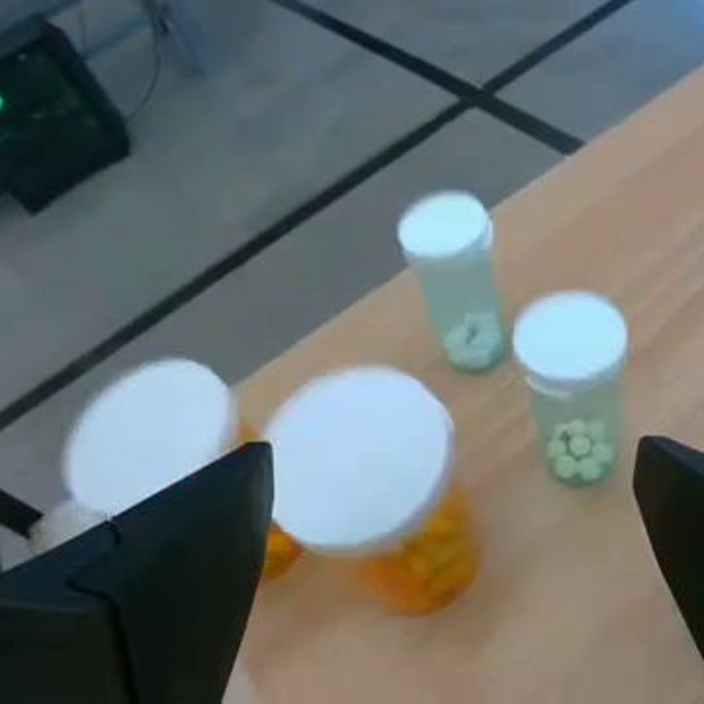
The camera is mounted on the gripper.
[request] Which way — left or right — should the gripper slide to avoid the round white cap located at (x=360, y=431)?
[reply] right
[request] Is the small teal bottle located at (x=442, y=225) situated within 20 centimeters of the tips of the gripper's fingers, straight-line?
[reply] yes
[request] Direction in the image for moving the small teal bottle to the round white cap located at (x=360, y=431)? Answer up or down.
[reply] down
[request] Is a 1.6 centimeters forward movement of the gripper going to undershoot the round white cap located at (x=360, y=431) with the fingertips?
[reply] yes
